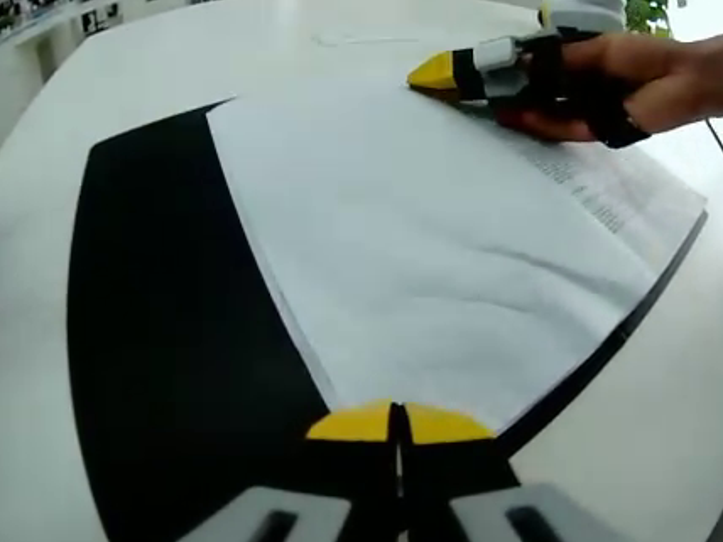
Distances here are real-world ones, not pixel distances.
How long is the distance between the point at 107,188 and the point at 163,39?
432 millimetres

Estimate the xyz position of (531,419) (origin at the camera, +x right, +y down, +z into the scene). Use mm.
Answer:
(67, 62, 124)

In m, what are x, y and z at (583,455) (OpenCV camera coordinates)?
(0.089, 0.080, 0.113)

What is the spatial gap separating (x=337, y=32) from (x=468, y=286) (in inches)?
17.55

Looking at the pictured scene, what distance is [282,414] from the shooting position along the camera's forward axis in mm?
123

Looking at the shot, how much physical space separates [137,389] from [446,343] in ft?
0.431

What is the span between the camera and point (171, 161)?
0.214 m

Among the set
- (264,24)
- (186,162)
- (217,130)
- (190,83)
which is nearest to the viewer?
(186,162)

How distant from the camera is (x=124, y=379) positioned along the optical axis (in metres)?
0.123

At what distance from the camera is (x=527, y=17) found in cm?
82.4

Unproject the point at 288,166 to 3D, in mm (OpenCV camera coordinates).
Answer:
(-46, -64, 211)

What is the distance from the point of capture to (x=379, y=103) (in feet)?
0.872

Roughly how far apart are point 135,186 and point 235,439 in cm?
17.4

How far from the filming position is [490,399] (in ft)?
0.416

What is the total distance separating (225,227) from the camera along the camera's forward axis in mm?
179

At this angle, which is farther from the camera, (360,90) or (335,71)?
(335,71)

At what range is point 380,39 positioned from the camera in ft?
1.358

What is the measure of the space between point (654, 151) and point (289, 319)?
43.2cm

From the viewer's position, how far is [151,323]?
141 mm

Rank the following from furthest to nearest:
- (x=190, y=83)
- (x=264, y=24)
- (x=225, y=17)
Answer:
(x=225, y=17)
(x=264, y=24)
(x=190, y=83)

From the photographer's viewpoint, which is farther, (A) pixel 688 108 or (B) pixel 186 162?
(B) pixel 186 162

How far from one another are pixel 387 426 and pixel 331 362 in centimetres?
4.5
